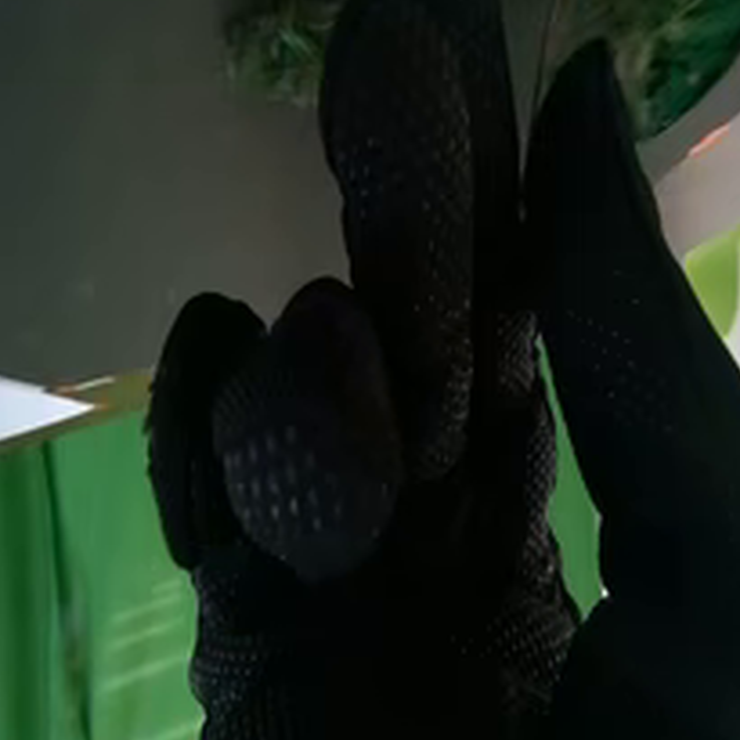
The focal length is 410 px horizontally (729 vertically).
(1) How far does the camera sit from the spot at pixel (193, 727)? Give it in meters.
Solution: 1.148 meters
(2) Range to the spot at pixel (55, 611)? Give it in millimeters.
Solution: 1142 millimeters
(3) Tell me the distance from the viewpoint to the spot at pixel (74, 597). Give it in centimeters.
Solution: 115.2 centimeters
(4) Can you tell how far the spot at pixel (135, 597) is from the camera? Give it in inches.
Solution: 45.7 inches
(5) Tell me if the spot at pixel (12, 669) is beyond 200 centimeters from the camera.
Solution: no
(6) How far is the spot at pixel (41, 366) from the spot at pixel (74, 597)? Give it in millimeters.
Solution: 1163 millimeters
